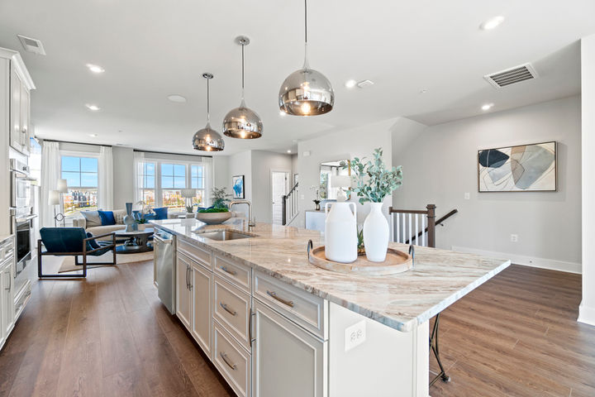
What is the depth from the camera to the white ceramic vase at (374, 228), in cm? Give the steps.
Edge pixels: (376, 202), (376, 262)
Actual span parallel to the image plane ≈ 27.7 cm
Span in the image = 262 − 202 = 60 px
Focal length ≈ 260 px
Depth = focal length × actual span / span in the image = 260 × 27.7 / 60 = 120.0 cm
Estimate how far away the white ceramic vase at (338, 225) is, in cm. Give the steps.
Edge pixels: (341, 189), (341, 263)
Actual span parallel to the image plane ≈ 33.8 cm
Span in the image = 263 − 189 = 74 px
Depth = focal length × actual span / span in the image = 260 × 33.8 / 74 = 118.8 cm
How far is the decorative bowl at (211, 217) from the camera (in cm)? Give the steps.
Edge pixels: (196, 217), (232, 216)
Actual span parallel to the image plane ≈ 38.3 cm
Span in the image = √((232 − 196)² + (217 − 216)²) = 36 px
Depth = focal length × actual span / span in the image = 260 × 38.3 / 36 = 276.6 cm
